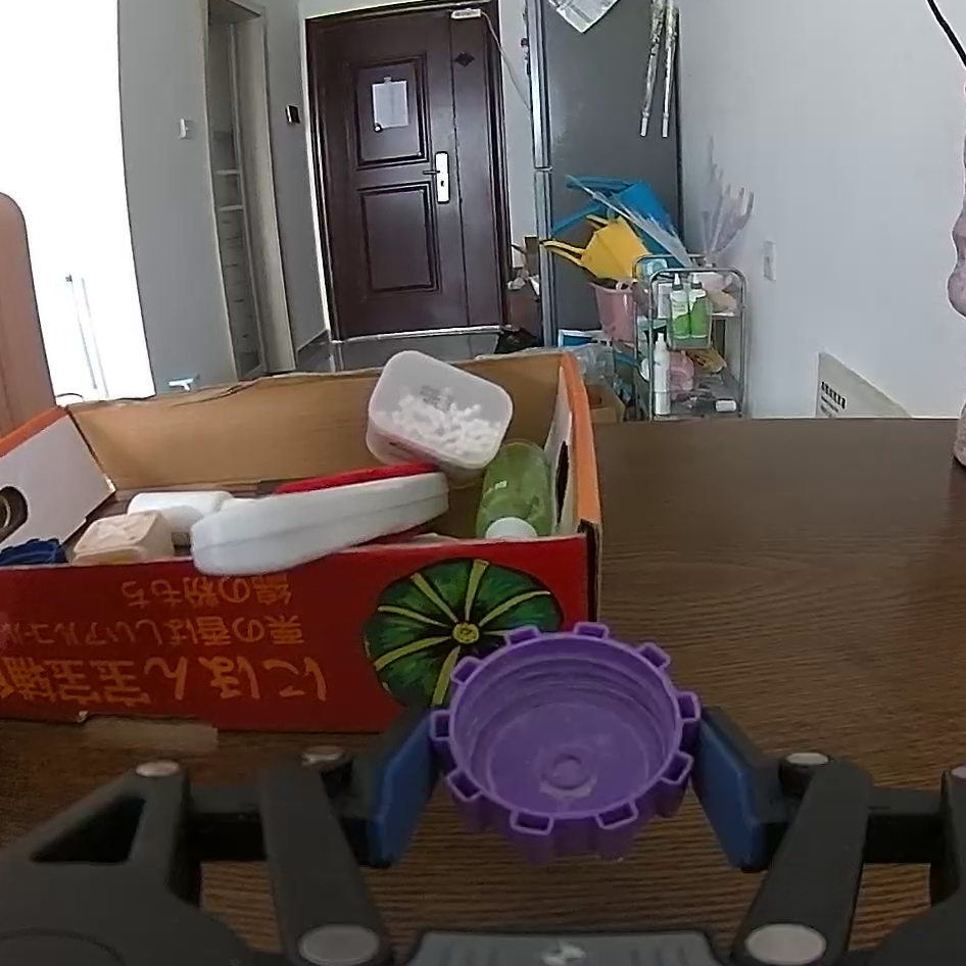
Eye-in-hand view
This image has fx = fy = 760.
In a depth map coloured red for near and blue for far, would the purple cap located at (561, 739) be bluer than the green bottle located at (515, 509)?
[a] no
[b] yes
a
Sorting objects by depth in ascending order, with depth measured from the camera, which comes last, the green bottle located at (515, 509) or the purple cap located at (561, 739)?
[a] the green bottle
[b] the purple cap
a
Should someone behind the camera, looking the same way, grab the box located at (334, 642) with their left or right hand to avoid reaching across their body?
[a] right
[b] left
b
